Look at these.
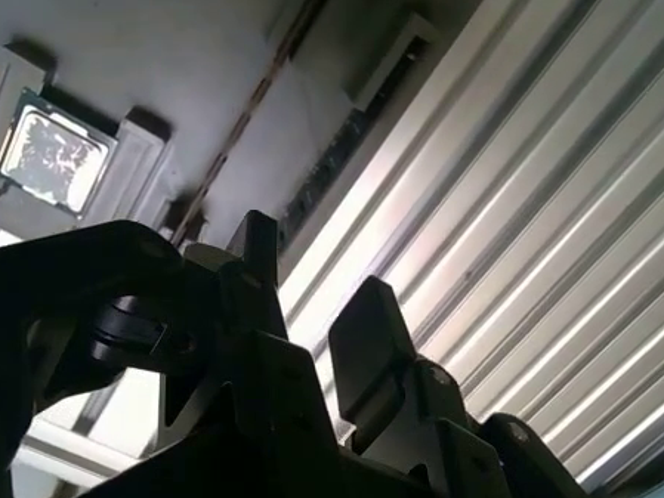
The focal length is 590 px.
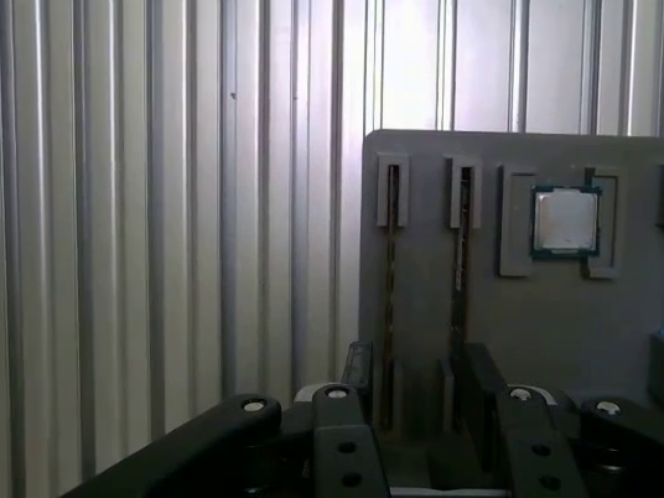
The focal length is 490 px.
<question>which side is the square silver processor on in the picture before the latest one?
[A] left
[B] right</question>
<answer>A</answer>
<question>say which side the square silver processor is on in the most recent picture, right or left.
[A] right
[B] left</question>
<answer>A</answer>
